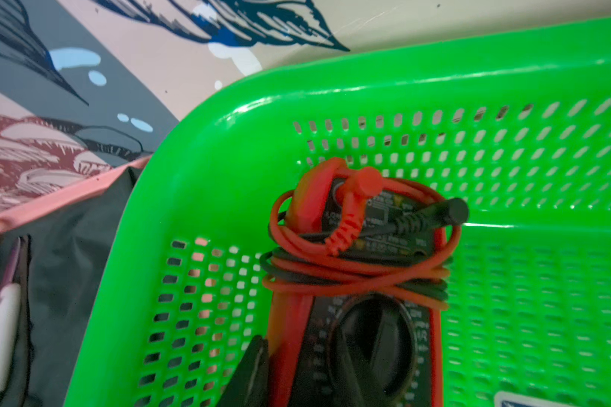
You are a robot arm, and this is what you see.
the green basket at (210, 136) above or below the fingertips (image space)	above
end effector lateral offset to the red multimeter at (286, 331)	0.005 m to the left
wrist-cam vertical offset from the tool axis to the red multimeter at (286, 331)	0.018 m up
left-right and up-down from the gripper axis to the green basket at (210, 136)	0.039 m to the left; 0.063 m up
